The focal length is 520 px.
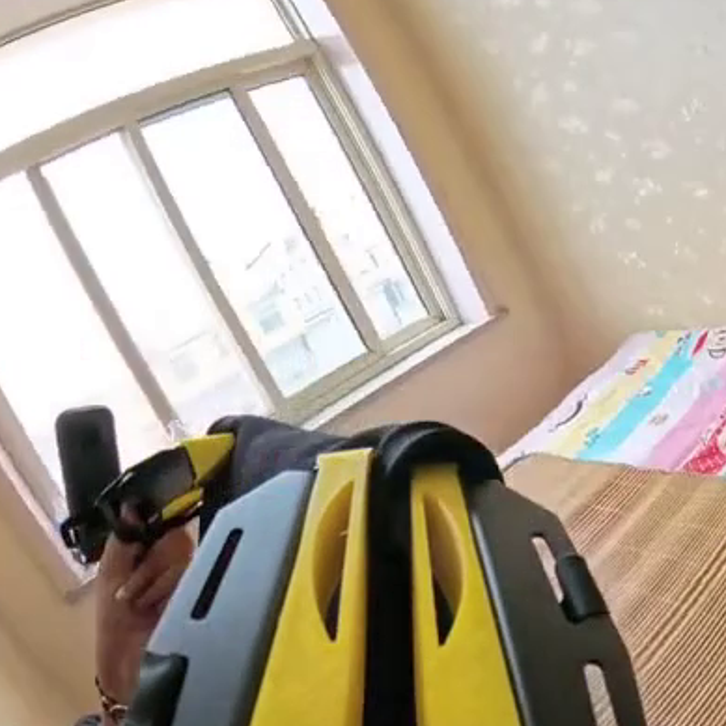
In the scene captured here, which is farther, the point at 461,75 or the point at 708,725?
the point at 461,75

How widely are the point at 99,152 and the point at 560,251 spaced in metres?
1.647

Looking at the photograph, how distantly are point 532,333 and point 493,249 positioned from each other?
1.150 feet

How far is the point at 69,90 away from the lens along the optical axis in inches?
63.18

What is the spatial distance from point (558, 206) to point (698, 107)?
24.59 inches

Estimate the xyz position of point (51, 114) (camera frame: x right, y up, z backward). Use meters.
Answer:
(-1.068, 0.908, -1.575)

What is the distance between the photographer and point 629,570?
0.759 meters

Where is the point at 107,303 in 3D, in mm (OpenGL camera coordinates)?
(-817, 216, -1590)

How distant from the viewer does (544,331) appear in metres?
1.980

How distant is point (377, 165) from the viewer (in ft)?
6.469

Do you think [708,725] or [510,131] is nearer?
[708,725]

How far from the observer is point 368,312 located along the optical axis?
194.5 centimetres

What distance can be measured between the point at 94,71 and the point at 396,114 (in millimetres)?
1098

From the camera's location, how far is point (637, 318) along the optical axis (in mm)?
1671

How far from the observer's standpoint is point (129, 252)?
1.646 m

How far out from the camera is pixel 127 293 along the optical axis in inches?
64.24

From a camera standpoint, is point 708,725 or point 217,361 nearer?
point 708,725

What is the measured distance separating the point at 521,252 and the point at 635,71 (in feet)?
2.683

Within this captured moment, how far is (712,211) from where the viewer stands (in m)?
1.286

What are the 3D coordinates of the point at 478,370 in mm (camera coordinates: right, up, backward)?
(416, -20, -1867)

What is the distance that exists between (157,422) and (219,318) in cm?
39.9
